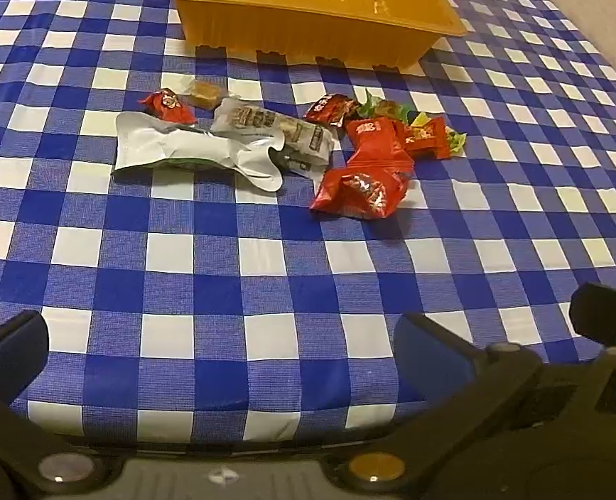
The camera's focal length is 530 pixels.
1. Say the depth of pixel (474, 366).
Approximately 101 millimeters.
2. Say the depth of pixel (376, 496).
Approximately 60 millimeters.
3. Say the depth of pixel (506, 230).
Approximately 381 millimeters.
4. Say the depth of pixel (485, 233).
Approximately 374 millimeters.
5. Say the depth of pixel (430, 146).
Approximately 399 millimeters.
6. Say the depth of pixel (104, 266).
Approximately 287 millimeters.
